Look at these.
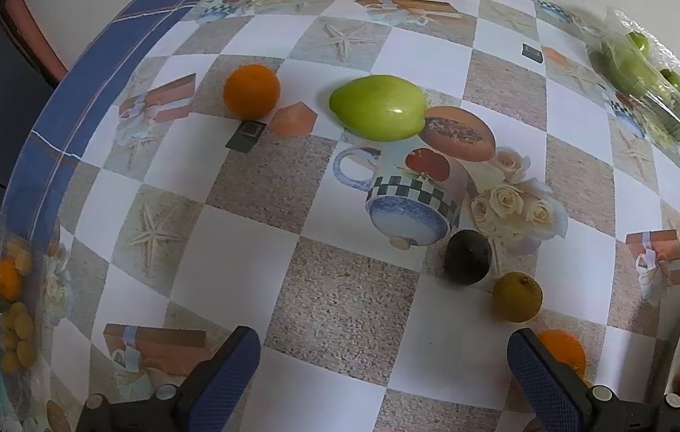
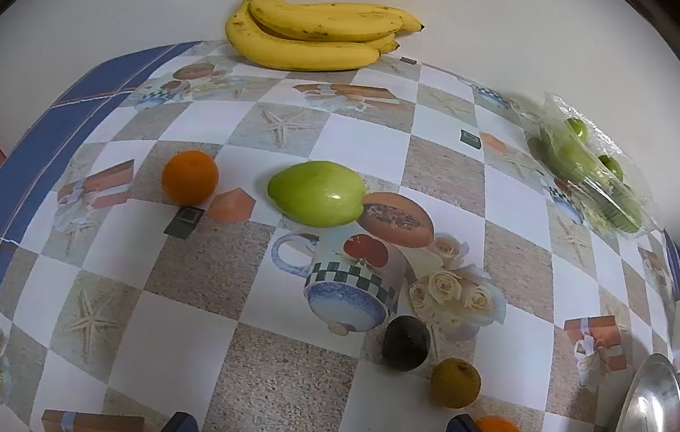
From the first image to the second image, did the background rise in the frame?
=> no
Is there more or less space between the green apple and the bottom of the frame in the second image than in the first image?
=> less
